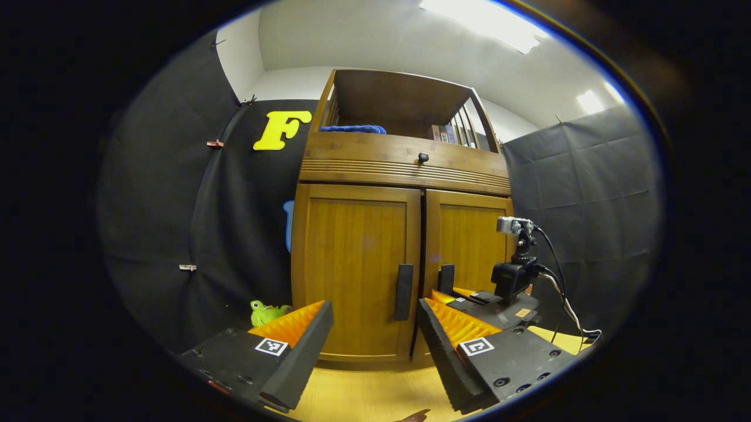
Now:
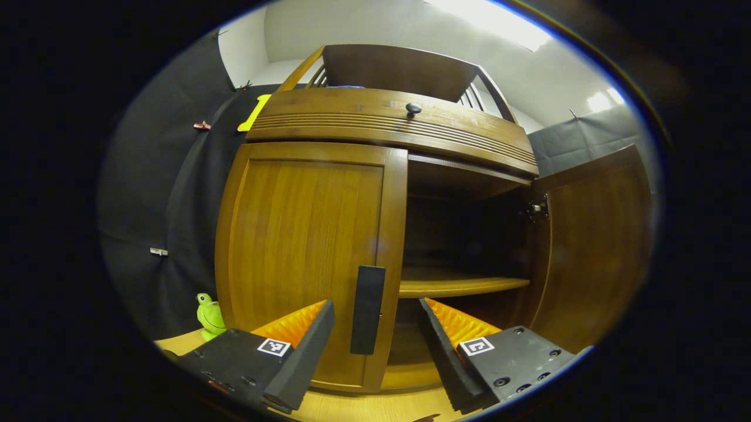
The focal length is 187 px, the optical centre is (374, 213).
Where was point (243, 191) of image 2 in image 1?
[310, 222]
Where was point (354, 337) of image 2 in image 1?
[396, 309]
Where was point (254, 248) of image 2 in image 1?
[325, 260]
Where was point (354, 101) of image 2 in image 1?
[379, 149]
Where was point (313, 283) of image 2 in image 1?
[368, 279]
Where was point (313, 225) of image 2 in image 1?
[366, 243]
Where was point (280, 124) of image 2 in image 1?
[328, 168]
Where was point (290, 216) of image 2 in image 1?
[350, 238]
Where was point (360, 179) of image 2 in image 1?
[392, 212]
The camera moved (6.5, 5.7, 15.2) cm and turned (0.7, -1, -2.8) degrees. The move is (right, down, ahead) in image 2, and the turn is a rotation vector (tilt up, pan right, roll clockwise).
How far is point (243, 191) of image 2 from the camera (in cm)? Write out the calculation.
Same point in image 1: (310, 222)
Lens distortion: too large to triangulate
Depth by eye ≈ 23.0 cm
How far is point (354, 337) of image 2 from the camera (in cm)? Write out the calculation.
Same point in image 1: (396, 309)
Lens distortion: too large to triangulate
Depth by eye ≈ 18.0 cm
